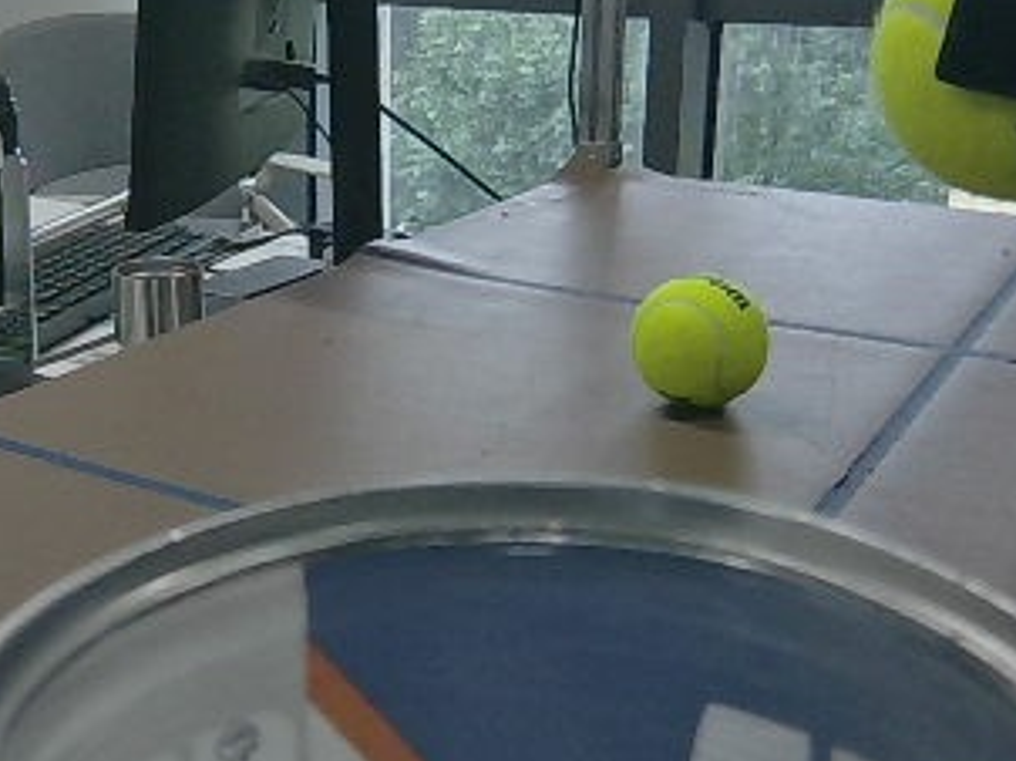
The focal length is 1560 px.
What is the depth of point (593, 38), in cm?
133.6
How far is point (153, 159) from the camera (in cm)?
100.6
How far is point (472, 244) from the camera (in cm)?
113.3
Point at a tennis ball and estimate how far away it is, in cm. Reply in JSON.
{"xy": [701, 338], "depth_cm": 76.1}
